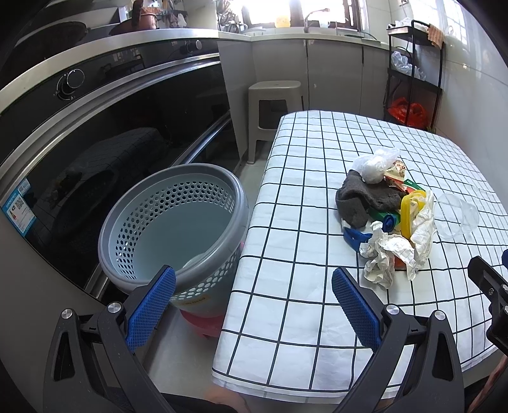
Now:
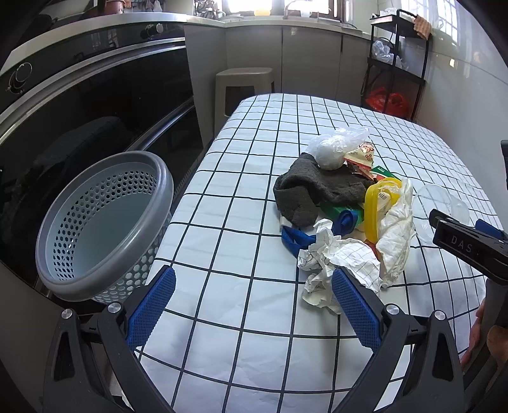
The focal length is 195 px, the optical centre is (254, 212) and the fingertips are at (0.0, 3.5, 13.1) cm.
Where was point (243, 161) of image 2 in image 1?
[302, 176]
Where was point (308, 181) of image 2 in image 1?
[361, 194]
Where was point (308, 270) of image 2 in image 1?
[367, 257]
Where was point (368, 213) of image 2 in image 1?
[403, 217]
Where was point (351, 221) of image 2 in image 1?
[392, 223]
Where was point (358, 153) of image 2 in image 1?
[393, 171]
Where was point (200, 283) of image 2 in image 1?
[288, 272]
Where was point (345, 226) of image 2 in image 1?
[388, 226]
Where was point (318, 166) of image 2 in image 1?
[364, 181]
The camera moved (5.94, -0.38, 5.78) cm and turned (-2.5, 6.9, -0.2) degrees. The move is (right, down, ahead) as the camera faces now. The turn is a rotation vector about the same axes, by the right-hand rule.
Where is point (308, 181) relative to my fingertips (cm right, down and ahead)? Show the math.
In image 1: (361, 194)
Lens distortion: too large to triangulate
Depth ≈ 18.3 cm
Right of the camera ≈ 5.3 cm
Down from the camera ≈ -3.0 cm
From the fingertips = (right, down, depth) − fingertips = (5.3, -3.0, 18.3) − (0.0, 3.5, 13.1) = (5.3, -6.5, 5.2) cm
Is that point where the fingertips would close? no
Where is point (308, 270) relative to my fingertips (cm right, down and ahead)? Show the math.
In image 1: (367, 257)
Lens distortion: too large to triangulate
Depth ≈ 14.4 cm
Right of the camera ≈ 4.3 cm
Down from the camera ≈ 4.5 cm
From the fingertips = (right, down, depth) − fingertips = (4.3, 4.5, 14.4) − (0.0, 3.5, 13.1) = (4.3, 1.0, 1.3) cm
Is that point where the fingertips would close? maybe
